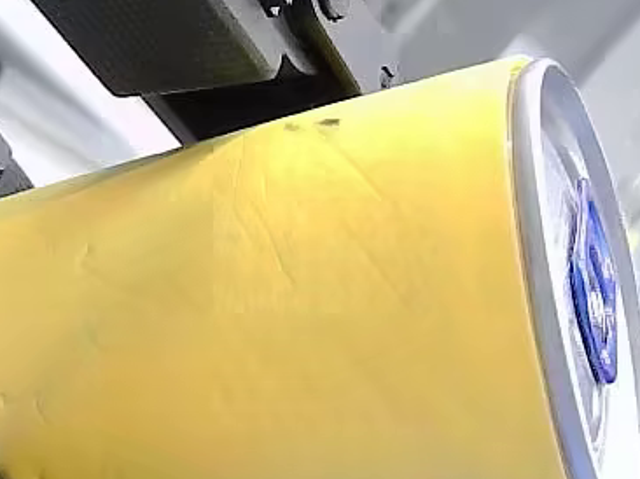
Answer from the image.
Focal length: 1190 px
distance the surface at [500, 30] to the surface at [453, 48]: 0.3 feet
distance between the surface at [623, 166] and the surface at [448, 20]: 1.5 feet
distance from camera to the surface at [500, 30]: 7.5 feet
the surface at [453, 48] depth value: 7.6 feet
